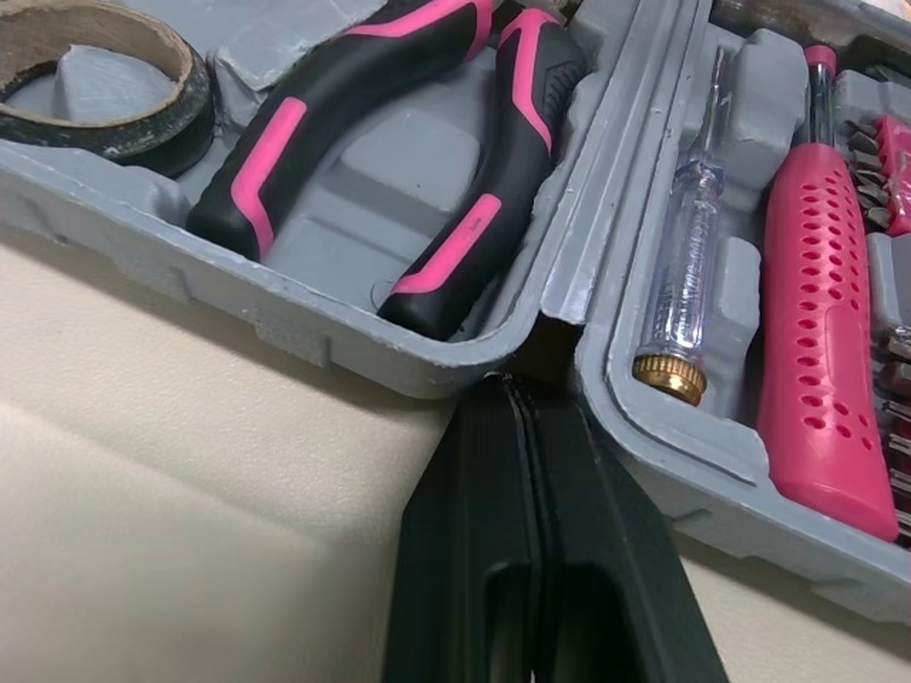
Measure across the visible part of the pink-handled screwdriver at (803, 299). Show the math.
True size ~ 2.2 cm
Edge pixels: (761, 304), (869, 292)
Size in the image = sqrt((869 - 761)**2 + (304 - 292)**2) = 109 px
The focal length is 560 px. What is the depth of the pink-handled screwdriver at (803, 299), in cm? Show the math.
Distance = focal length * true size / size in the image = 560 * 2.2 / 109 = 11.3 cm
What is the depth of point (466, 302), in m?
0.092
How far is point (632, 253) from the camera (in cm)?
10.2
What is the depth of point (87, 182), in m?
0.086
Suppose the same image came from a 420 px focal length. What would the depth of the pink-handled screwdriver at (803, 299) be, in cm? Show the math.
Distance = focal length * true size / size in the image = 420 * 2.2 / 109 = 8.5 cm
